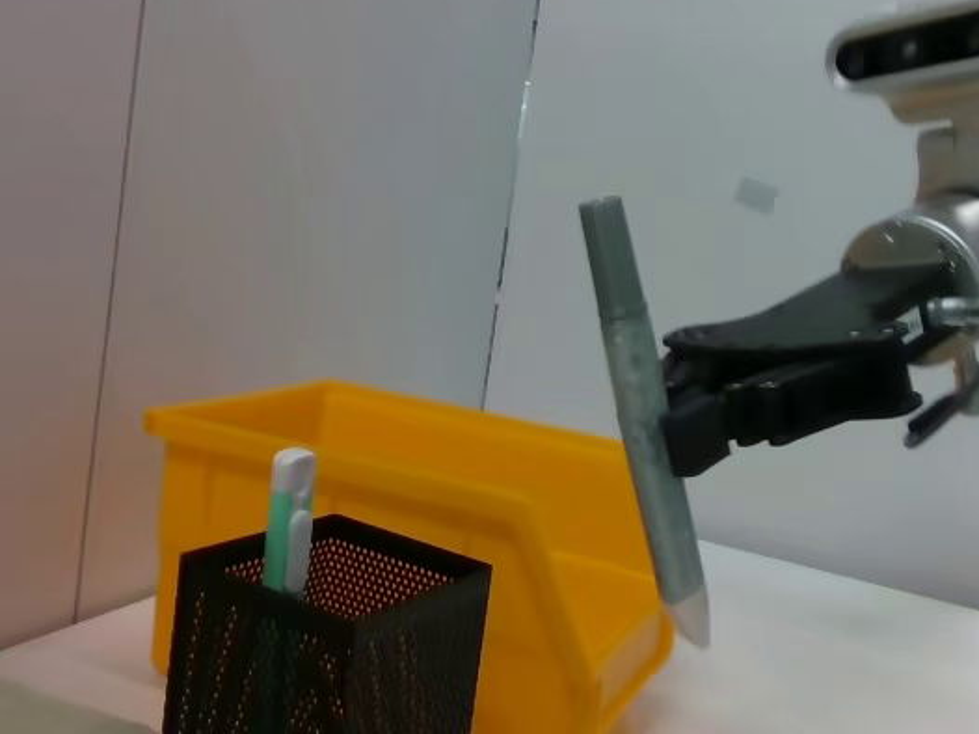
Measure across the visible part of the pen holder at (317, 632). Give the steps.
Actual span ≈ 9.6 cm
Opposite edges: (175, 625), (484, 625)
Apparent span = 484 - 175 = 309 px
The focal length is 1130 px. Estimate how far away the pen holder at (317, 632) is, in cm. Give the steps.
Depth = focal length * actual span / apparent span = 1130 * 9.6 / 309 = 35.1 cm
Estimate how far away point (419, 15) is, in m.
0.747
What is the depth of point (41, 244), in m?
0.503
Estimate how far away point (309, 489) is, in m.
0.386
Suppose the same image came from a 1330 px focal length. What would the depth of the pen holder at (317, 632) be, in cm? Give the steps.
Depth = focal length * actual span / apparent span = 1330 * 9.6 / 309 = 41.3 cm
